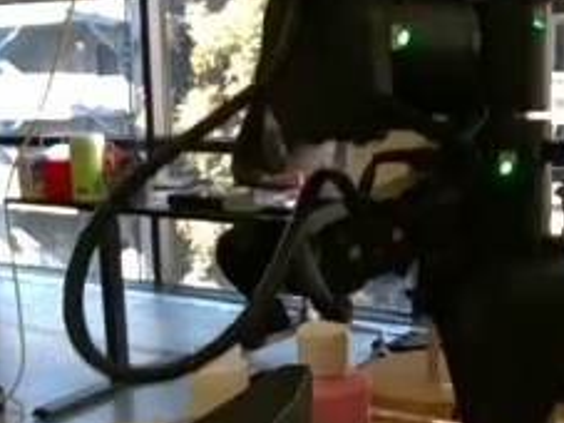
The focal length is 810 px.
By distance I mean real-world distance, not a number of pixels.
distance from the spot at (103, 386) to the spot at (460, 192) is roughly 3.01 m
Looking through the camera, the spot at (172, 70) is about 4.15 m away.
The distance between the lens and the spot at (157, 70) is 4.21 m.
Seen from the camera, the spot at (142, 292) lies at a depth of 4.31 m.
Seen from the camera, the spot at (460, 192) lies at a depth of 0.33 m.
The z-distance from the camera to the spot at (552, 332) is 0.31 m.
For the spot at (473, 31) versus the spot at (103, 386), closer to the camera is the spot at (473, 31).
